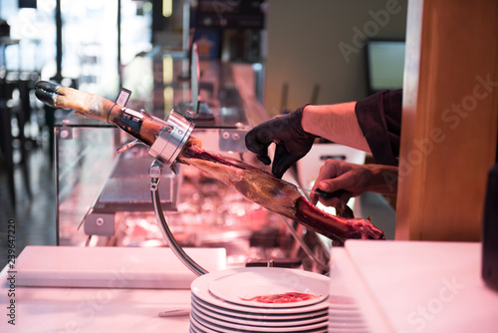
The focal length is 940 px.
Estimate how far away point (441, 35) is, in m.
1.480
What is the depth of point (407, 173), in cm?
153.4
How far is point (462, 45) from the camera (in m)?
1.483
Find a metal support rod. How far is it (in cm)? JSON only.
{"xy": [163, 221], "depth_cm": 173.2}
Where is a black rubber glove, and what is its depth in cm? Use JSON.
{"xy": [283, 141], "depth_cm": 206.3}
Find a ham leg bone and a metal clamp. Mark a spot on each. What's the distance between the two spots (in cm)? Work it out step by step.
Ham leg bone: at (214, 165), depth ≈ 173.7 cm
Metal clamp: at (171, 139), depth ≈ 167.9 cm
Offset in the image plane ≈ 8.8 cm
Depth offset = 173.7 − 167.9 = 5.8 cm
Total distance = √(offset in the image plane² + depth offset²) = √(8.8² + 5.8²) = 10.5 cm
